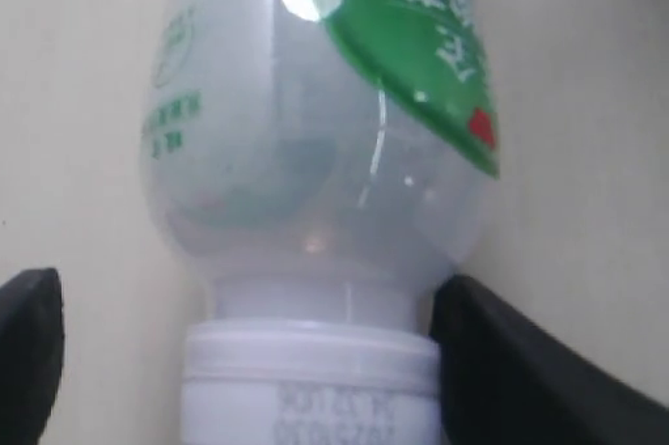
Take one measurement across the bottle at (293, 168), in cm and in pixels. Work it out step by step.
Actual size ~ 5.6 cm
Edge pixels: (143, 168), (496, 168)
Apparent size = 496 - 143 = 353 px
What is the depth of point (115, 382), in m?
0.155
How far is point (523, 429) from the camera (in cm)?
8.6
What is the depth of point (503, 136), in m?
0.142
